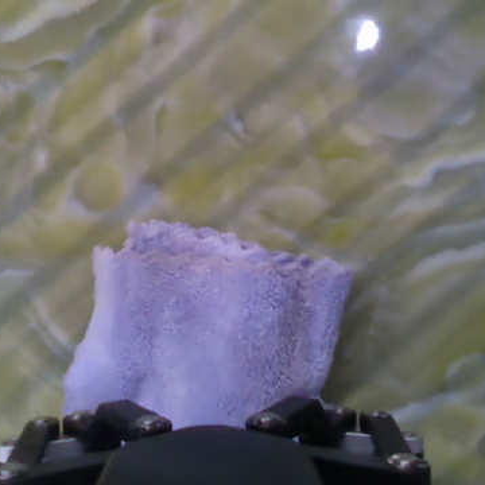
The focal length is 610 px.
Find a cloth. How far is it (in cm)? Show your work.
Position in the image: (209, 342)
Endpoints: (94, 310), (329, 365)
Size in the image = √((329 − 94)² + (365 − 310)²) = 241 px
Actual size ≈ 12.6 cm
Distance = focal length × actual size ÷ size in the image = 610 × 12.6 ÷ 241 = 31.9 cm
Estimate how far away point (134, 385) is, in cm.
31.0
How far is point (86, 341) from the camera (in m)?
0.32
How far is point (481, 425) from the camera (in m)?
0.35
